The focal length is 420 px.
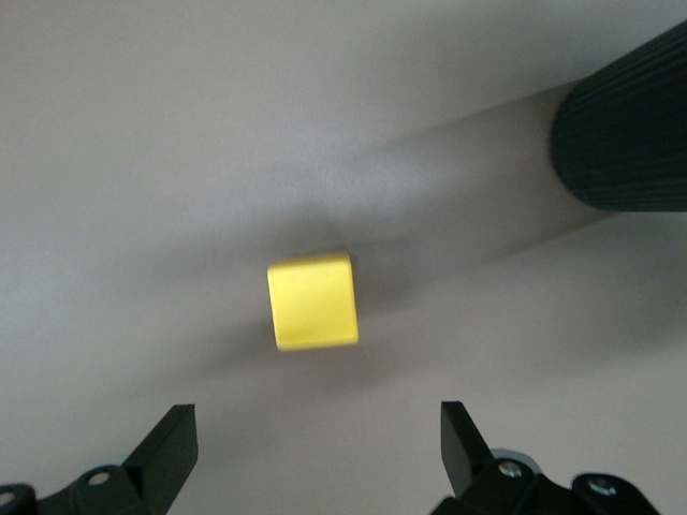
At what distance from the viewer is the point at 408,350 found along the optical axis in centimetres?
29.8

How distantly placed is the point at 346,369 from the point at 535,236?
0.163 metres

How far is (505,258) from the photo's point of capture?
291mm

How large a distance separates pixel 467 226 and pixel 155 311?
0.748 ft

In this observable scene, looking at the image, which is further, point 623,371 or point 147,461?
point 623,371

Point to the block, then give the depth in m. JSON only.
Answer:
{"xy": [312, 300], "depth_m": 0.245}

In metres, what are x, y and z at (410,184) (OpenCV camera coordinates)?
(0.044, -0.052, 0.285)

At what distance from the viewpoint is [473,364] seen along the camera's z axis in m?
0.300

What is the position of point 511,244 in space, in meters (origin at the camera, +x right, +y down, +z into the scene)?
(0.116, -0.011, 0.290)

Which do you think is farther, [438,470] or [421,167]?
[438,470]

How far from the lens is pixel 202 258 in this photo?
11.42 inches

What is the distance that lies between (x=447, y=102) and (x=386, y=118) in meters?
0.042

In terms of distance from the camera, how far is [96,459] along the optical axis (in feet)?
1.006

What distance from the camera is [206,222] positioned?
0.287 meters

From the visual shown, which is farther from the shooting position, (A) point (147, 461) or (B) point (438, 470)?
(B) point (438, 470)

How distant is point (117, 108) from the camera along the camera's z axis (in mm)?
278

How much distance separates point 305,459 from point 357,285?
13.7 centimetres

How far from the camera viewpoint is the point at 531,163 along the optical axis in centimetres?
28.4

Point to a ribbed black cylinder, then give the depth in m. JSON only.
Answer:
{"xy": [623, 128], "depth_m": 0.214}
